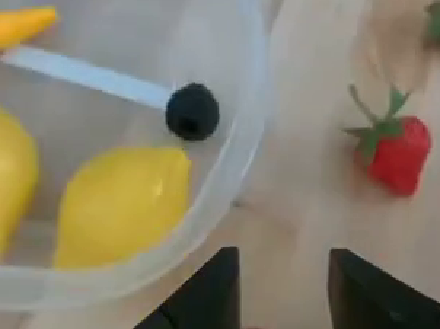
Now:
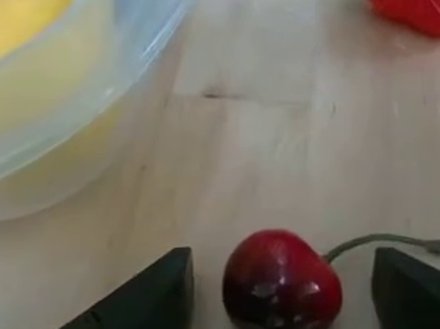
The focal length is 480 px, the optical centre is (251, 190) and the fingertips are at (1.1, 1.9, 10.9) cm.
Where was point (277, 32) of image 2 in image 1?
[292, 161]
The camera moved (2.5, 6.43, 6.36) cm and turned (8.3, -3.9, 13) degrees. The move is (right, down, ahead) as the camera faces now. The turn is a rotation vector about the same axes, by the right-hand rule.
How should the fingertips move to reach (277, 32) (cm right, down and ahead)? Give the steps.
Match in image 1: (292, 161)
Lens distortion: small
Without the rotation = (292, 161) rotated by (-8.3, 3.9, -13) degrees = (325, 218)
Shift in y = 218 - 32 = 186 px
Pixels from centre = 218 - 190 = 28 px
Depth = (focal length * move down - pixels from centre * move ahead) / shift = (480 * 6.43 - 28 * 6.36) / 186 = (3086.4 - 178.08) / 186 = 2908.32 / 186 = 15.6 cm
Right of the camera = (x - centre x) * depth / focal length = (277 - 251) * 15.6 / 480 = 0.8 cm
Down from the camera = (y - centre y) * depth / focal length = (32 - 190) * 15.6 / 480 = -5.1 cm
From the fingertips = (right, down, depth) - fingertips = (0.8, -5.1, 15.6) - (1.1, 1.9, 10.9) = (-0.3, -7.0, 4.7) cm
Between the fingers? no
